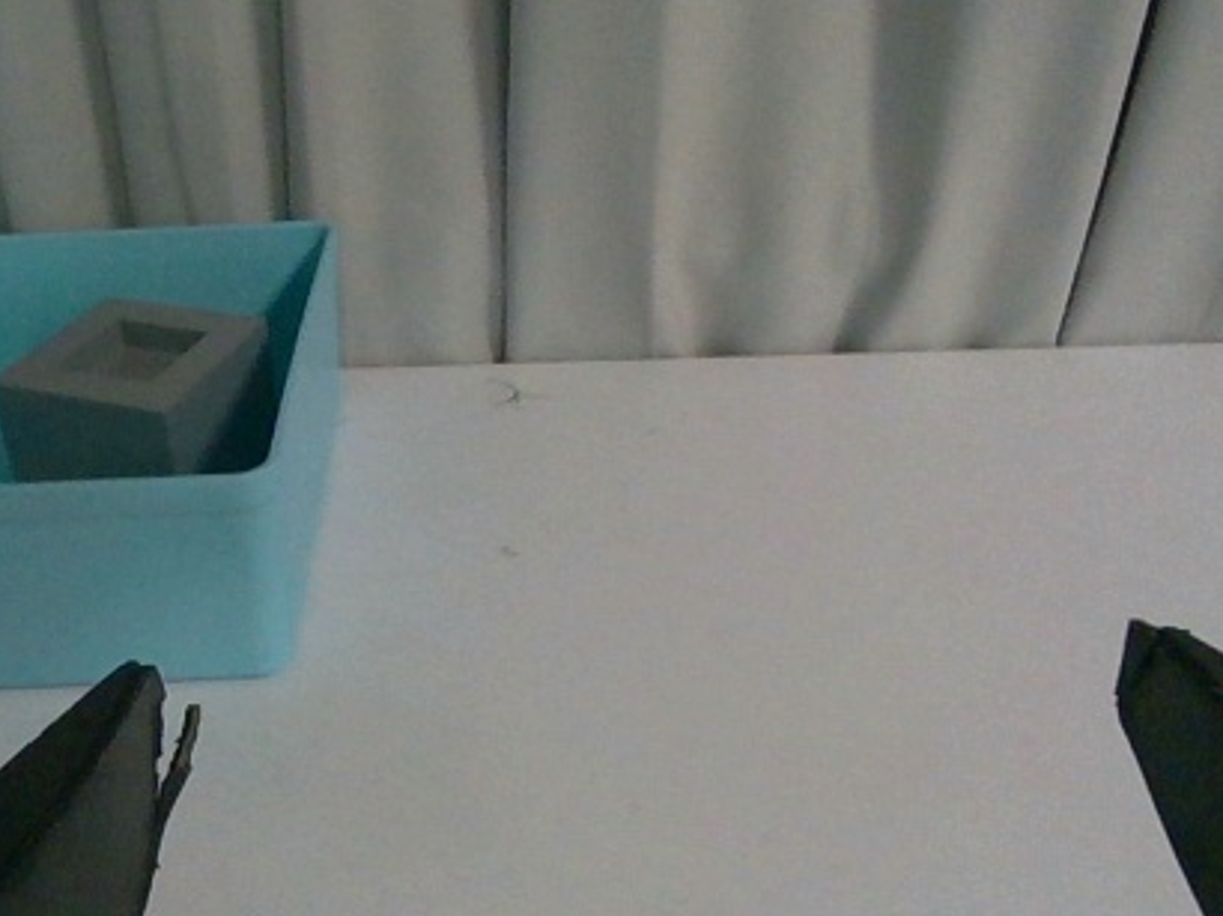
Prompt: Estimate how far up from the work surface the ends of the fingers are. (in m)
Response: 0.266

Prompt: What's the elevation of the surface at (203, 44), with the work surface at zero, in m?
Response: 0.192

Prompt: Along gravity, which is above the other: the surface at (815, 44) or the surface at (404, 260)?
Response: surface at (815, 44)

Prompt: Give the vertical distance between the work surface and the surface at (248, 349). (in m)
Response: 0.082

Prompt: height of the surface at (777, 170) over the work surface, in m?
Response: 0.112

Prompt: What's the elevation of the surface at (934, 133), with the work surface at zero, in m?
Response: 0.133

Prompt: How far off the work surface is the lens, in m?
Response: 0.337

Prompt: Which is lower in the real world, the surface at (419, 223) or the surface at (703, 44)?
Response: surface at (419, 223)

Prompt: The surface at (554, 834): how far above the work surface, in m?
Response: 0.000

